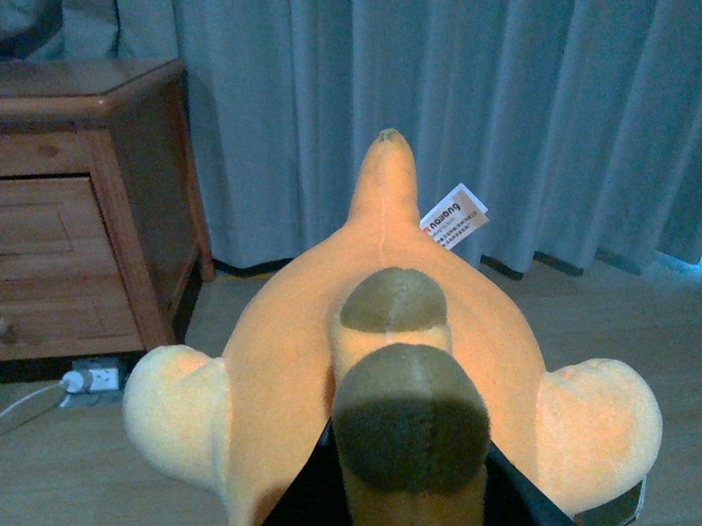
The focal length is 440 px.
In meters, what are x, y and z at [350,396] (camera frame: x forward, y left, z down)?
(0.064, 0.000, 0.019)

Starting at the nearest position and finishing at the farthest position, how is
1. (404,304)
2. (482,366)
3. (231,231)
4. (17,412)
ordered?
(404,304) → (482,366) → (17,412) → (231,231)

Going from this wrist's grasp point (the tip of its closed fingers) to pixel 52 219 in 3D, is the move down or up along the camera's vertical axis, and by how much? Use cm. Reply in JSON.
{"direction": "up", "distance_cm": 8.7}

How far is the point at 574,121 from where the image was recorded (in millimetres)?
940

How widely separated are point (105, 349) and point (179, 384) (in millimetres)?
652

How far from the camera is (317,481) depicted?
0.066 metres

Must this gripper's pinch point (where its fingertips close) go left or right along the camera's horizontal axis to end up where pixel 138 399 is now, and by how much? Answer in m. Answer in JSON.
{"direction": "left", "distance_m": 0.078}

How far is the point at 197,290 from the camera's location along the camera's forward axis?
1.091 meters

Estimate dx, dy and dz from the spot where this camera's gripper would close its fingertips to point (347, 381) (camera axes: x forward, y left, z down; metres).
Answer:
(-0.033, 0.008, -0.005)

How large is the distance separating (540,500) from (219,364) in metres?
0.109

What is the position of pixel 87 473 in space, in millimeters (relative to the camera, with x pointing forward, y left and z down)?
(656, 401, 315)

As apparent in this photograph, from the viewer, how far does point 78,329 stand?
0.670 metres

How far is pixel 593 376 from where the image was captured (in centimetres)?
14.3

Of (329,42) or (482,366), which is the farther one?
(329,42)

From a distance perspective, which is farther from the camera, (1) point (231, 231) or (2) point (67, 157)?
(1) point (231, 231)

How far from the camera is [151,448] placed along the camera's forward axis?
0.455ft

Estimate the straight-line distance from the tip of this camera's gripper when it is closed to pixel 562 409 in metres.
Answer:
0.071

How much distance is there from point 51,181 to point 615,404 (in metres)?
0.651

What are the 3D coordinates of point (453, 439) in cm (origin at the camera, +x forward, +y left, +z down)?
(6.1, -1.4, 2.4)

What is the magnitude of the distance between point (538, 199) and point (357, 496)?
98.2 cm

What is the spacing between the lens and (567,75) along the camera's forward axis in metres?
0.798

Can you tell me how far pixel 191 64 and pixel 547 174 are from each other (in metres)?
0.775

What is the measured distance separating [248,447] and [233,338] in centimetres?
4.2

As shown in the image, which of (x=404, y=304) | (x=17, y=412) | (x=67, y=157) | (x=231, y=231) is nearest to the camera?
(x=404, y=304)

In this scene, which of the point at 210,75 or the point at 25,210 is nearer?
the point at 25,210

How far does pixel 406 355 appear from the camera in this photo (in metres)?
0.065

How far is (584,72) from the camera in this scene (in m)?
0.881
